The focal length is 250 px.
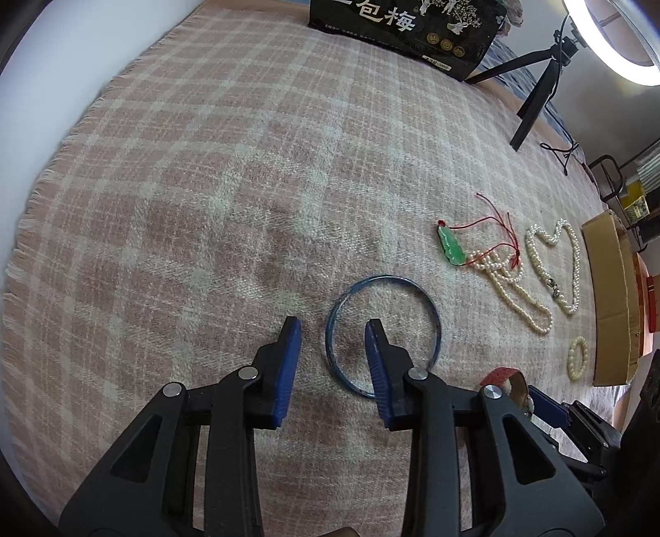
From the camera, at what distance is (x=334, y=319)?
128mm

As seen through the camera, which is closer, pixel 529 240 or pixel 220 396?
pixel 220 396

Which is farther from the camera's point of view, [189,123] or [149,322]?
[189,123]

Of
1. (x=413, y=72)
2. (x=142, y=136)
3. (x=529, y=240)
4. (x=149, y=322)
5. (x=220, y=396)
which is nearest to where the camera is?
(x=220, y=396)

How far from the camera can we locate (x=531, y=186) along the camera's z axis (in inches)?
8.83

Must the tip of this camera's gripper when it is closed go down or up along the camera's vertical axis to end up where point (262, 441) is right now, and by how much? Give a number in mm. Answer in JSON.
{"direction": "down", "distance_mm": 58}

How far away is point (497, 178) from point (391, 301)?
0.588ft

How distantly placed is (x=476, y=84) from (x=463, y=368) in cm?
39.9

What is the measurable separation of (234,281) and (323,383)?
0.07 m

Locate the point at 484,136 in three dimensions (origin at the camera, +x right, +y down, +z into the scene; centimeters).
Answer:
(17.5, -14.0, 22.5)

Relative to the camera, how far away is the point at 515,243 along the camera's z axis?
183 mm

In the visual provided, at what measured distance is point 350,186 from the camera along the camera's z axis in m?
0.15

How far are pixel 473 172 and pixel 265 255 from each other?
191mm

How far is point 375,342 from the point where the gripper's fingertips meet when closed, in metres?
0.04

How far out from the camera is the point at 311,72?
0.18 meters

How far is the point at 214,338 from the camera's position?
0.367 ft

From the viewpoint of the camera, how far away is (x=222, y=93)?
155 mm

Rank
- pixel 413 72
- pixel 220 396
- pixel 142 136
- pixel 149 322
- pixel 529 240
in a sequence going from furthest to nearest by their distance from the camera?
pixel 413 72 → pixel 529 240 → pixel 142 136 → pixel 149 322 → pixel 220 396

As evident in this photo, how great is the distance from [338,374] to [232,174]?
0.13 metres

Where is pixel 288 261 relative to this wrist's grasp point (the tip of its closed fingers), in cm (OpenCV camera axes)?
(-2.2, -3.4, 0.1)

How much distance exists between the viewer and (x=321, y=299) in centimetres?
13.0

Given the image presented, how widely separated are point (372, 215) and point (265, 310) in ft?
0.27

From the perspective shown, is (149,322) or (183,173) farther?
(183,173)

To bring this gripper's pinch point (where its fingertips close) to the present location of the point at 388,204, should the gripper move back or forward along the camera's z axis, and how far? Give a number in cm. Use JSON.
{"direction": "forward", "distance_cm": 2.7}

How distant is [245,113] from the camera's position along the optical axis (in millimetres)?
153

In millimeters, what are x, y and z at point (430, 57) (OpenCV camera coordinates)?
(132, -267, 237)

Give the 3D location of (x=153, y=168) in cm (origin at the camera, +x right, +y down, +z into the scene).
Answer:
(-11.2, -5.8, 12.5)
